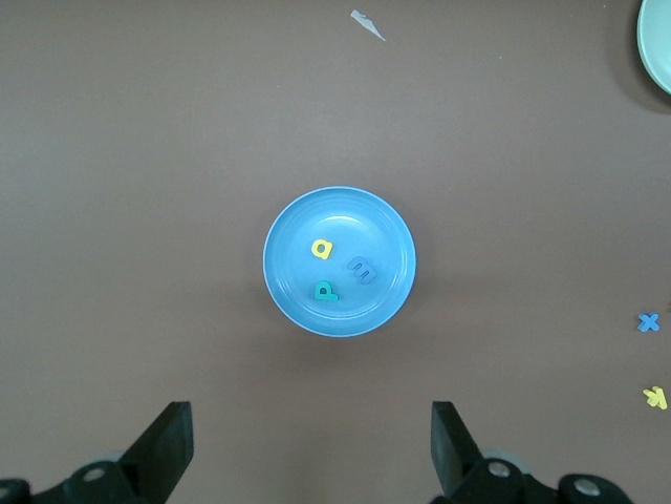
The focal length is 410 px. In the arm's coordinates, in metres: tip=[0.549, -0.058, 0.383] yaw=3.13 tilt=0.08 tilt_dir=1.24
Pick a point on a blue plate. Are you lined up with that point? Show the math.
Blue plate: pixel (339, 251)
Where the gripper would land: (338, 254)
Error right in the image ≈ 0.001 m
Error up in the image ≈ 0.004 m
Image right, in the arm's axes = (cos(yaw), sin(yaw)) = (cos(3.13), sin(3.13)) = (-1.000, 0.012)
Image up, in the arm's axes = (-sin(yaw), cos(yaw)) = (-0.012, -1.000)
Move = error right × image right + error up × image up = 0.001 × (-1.000, 0.012) + 0.004 × (-0.012, -1.000) = (-0.001, -0.004) m
Goal = tip + move = (0.549, -0.058) + (-0.001, -0.004) = (0.548, -0.062) m
Distance to move = √((-0.001)² + (-0.004)²) = 0.004 m
Lined up (within 0.02 m)? 0.004 < 0.02, so yes
